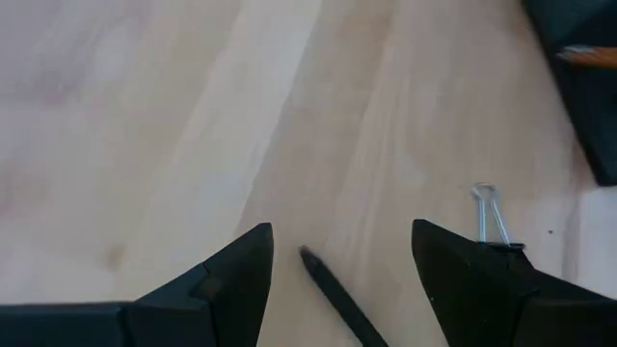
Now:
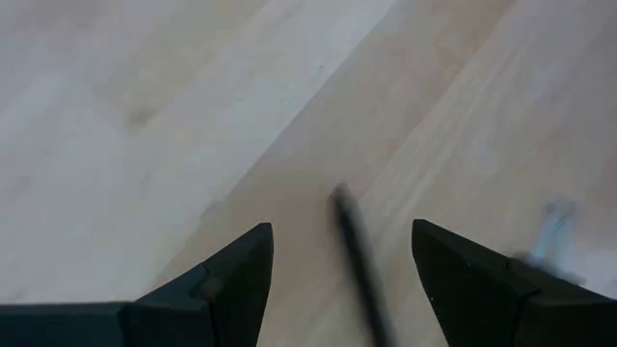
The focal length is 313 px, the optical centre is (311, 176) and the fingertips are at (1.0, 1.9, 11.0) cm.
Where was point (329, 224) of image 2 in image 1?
[304, 279]
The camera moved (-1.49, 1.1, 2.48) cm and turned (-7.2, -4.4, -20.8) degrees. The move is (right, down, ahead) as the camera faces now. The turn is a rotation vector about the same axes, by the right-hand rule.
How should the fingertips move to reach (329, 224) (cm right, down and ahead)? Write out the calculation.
Same point in image 1: (304, 279)
Lens distortion: small
Without the rotation = (304, 279) rotated by (7.2, 4.4, 20.8) degrees = (299, 233)
Parallax in x = 299 - 329 = -30 px
Pixels from centre = 299 - 311 = -12 px
Depth = (focal length * move right - pixels from centre * move ahead) / parallax = (313 * (-1.49) - (-12) * 2.48) / (-30) = (-466.37 - (-29.76)) / (-30) = -436.61 / (-30) = 14.6 cm
Right of the camera = (x - centre x) * depth / focal length = (329 - 311) * 14.6 / 313 = 0.8 cm
Down from the camera = (y - centre y) * depth / focal length = (224 - 176) * 14.6 / 313 = 2.2 cm
Offset = (right, down, depth) - fingertips = (0.8, 2.2, 14.6) - (1.0, 1.9, 11.0) = (-0.2, 0.3, 3.6) cm
Between the fingers? no
